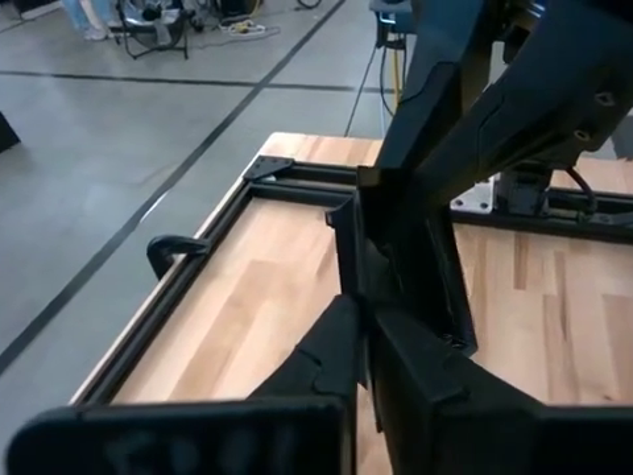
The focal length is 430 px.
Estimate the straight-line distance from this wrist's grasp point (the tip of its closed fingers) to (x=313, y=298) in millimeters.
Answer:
373

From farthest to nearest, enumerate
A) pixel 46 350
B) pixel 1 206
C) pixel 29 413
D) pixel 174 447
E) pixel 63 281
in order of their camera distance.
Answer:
pixel 1 206 > pixel 63 281 > pixel 46 350 > pixel 29 413 > pixel 174 447

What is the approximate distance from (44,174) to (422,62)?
2878 millimetres

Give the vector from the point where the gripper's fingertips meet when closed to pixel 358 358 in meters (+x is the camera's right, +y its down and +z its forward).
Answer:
(-0.006, 0.001, -0.034)

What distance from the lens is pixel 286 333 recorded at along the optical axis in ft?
1.475

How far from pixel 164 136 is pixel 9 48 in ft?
9.422

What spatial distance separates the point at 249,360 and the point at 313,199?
253 millimetres

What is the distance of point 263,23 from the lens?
13.899ft

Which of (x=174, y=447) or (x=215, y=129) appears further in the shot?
(x=215, y=129)

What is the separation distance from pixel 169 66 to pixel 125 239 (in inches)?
85.26

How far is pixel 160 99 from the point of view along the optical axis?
3.105 metres

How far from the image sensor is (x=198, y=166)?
7.802 ft

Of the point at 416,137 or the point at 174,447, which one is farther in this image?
the point at 416,137

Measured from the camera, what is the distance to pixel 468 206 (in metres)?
0.530

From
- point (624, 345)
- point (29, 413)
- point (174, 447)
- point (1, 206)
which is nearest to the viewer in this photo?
point (174, 447)

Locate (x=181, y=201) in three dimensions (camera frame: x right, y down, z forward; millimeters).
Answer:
(-674, -181, 2156)

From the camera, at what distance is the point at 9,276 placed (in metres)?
1.878

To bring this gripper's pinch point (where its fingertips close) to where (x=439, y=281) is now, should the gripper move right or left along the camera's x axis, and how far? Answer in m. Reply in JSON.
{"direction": "right", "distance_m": 0.025}

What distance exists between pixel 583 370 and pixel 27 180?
2.866 metres

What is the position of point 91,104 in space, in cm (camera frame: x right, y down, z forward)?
(-164.0, -96.8, 315.7)

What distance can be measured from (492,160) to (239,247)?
1.516 feet

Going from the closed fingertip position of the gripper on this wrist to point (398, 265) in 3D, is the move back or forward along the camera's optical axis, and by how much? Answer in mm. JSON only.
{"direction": "forward", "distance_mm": 24}

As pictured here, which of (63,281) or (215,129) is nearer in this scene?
(63,281)

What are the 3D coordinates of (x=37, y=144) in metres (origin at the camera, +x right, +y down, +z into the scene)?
(-1.791, -0.598, 2.782)

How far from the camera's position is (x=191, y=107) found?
9.709ft

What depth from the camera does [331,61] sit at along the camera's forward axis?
10.870ft

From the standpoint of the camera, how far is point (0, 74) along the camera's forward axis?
3746 millimetres
